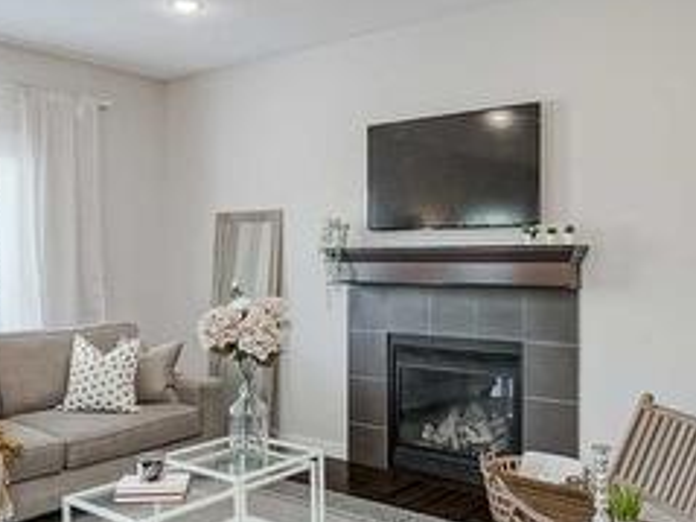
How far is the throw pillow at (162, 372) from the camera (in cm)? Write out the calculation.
Edge pixels: (164, 342), (153, 403)
Actual size ≈ 35.3 cm
Size in the image = √((164 - 153)² + (403 - 342)²) = 62 px
Focal length ≈ 730 px
Depth = focal length × actual size / size in the image = 730 × 35.3 / 62 = 415.6 cm
